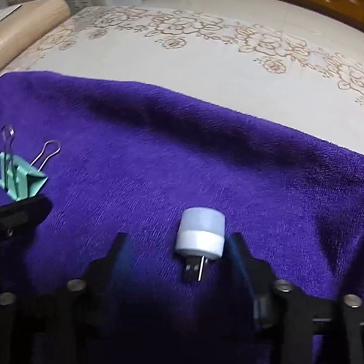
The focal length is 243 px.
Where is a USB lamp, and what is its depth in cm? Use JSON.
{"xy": [201, 236], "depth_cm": 10.7}
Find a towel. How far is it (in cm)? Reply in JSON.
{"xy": [214, 153], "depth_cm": 14.6}
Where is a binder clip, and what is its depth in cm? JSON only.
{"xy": [21, 179], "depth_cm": 13.5}
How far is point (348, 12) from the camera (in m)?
1.052
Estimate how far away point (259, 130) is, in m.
0.125
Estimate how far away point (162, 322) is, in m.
0.106
